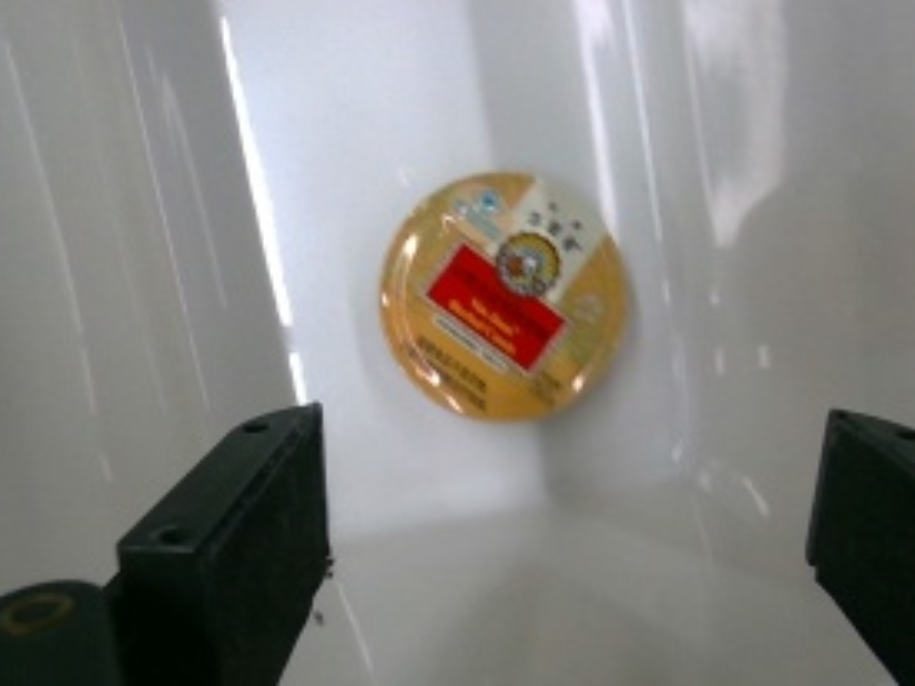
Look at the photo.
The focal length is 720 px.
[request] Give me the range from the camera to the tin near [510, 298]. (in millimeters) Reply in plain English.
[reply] The depth of the tin near [510, 298] is 200 millimeters.
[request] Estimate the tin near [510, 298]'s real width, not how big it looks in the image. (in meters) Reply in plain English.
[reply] The true width of the tin near [510, 298] is 0.069 meters.
